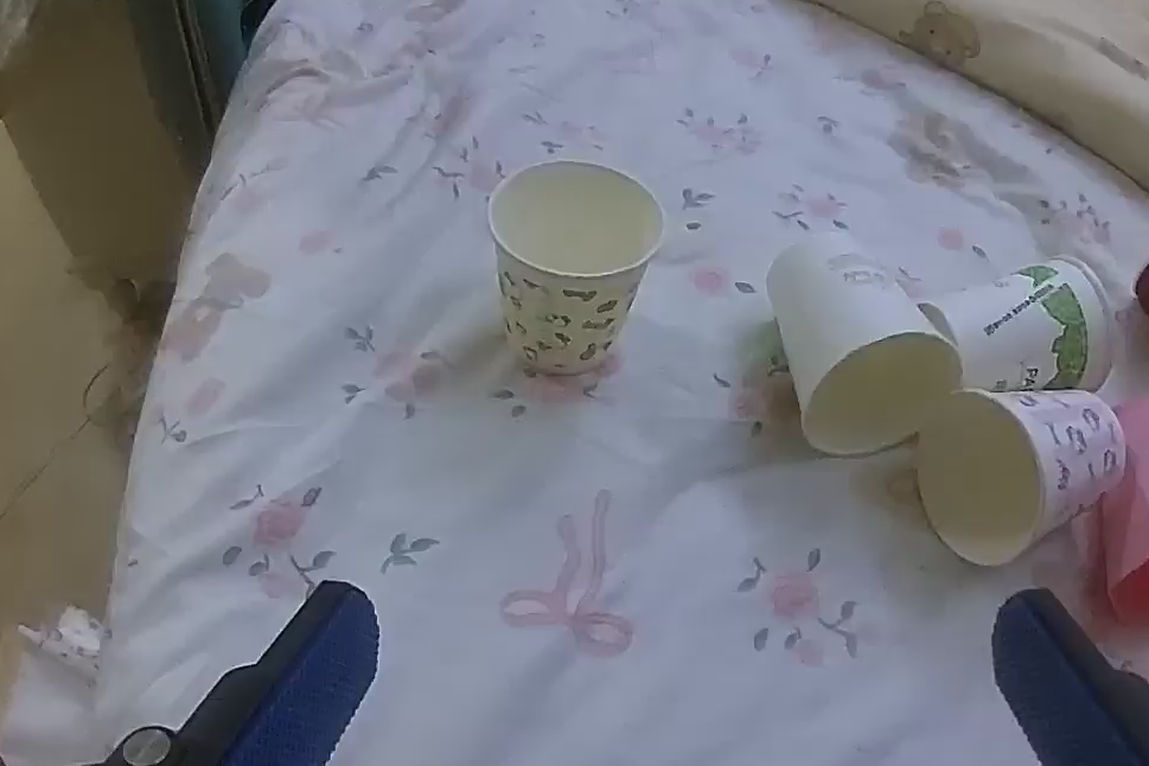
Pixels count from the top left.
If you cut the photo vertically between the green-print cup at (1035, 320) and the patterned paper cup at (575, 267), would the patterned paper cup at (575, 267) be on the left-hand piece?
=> yes
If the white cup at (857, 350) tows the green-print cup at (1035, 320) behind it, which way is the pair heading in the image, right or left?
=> left
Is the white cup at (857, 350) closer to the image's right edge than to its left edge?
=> yes
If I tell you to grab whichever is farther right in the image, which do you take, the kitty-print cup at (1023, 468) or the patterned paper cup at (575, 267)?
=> the kitty-print cup
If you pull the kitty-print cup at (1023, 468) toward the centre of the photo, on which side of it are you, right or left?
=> left
